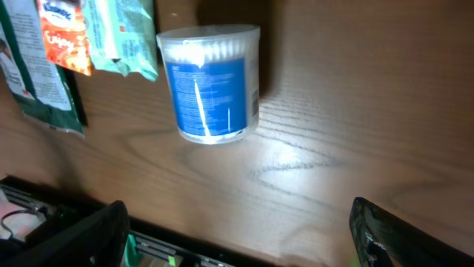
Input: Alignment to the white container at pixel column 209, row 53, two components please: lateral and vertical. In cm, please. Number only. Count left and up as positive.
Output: [1.6, 5.4]
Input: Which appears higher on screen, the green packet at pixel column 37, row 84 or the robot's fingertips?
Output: The green packet at pixel column 37, row 84.
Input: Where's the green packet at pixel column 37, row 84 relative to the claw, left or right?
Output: left
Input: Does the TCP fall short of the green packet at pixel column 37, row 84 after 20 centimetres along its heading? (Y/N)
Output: Y.
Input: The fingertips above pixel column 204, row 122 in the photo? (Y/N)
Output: N.
